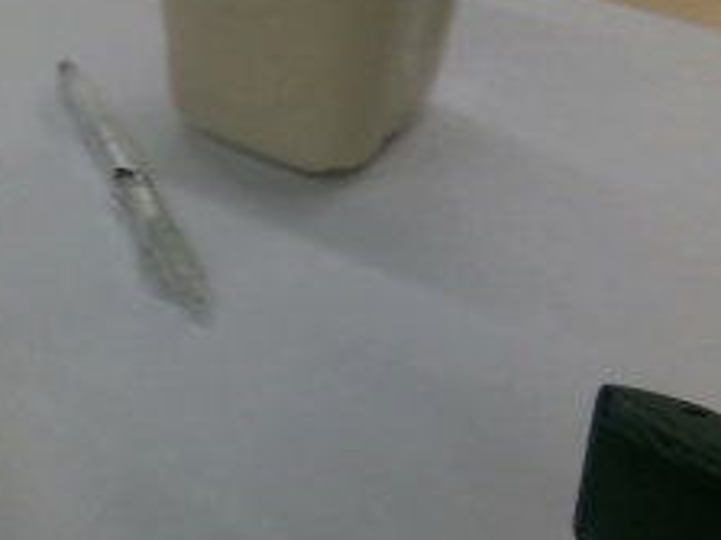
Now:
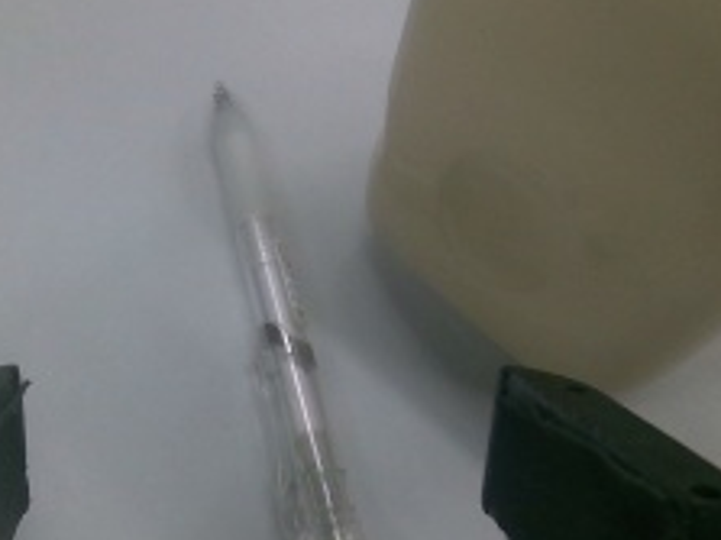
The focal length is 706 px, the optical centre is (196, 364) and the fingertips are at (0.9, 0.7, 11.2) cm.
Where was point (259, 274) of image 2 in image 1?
[105, 147]
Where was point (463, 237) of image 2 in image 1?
[228, 80]
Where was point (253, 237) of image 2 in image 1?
[98, 130]
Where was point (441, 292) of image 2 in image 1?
[233, 138]
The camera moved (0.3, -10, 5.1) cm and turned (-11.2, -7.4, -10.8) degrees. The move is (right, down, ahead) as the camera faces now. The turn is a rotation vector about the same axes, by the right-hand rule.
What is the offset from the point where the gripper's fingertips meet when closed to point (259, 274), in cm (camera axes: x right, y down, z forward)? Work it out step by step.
Same point in image 1: (105, 147)
Lens distortion: small
With the camera's turn undone = (105, 147) rotated by (11.2, 7.4, 10.8) degrees = (252, -20)
Parallax in y = -20 - 274 = -294 px
Pixels from centre = -20 - 364 = -384 px
Depth = (focal length × move down - pixels from centre × move ahead) / parallax = (706 × (-10) - (-384) × 5.1) / (-294) = (-7060 - (-1958.4)) / (-294) = -5101.6 / (-294) = 17.4 cm
Right of the camera = (x - centre x) × depth / focal length = (259 - 196) × 17.4 / 706 = 1.6 cm
Down from the camera = (y - centre y) × depth / focal length = (274 - 364) × 17.4 / 706 = -2.2 cm
From the fingertips = (right, down, depth) - fingertips = (1.6, -2.2, 17.4) - (0.9, 0.7, 11.2) = (0.7, -2.9, 6.2) cm
Between the fingers? no
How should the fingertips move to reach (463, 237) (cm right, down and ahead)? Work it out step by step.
Same point in image 1: (228, 80)
Lens distortion: small
With the camera's turn undone = (228, 80) rotated by (11.2, 7.4, 10.8) degrees = (403, -82)
Parallax in y = -82 - 237 = -319 px
Pixels from centre = -82 - 364 = -446 px
Depth = (focal length × move down - pixels from centre × move ahead) / parallax = (706 × (-10) - (-446) × 5.1) / (-319) = (-7060 - (-2274.6)) / (-319) = -4785.4 / (-319) = 15.0 cm
Right of the camera = (x - centre x) × depth / focal length = (463 - 196) × 15.0 / 706 = 5.7 cm
Down from the camera = (y - centre y) × depth / focal length = (237 - 364) × 15.0 / 706 = -2.7 cm
From the fingertips = (right, down, depth) - fingertips = (5.7, -2.7, 15.0) - (0.9, 0.7, 11.2) = (4.8, -3.4, 3.8) cm
Between the fingers? no
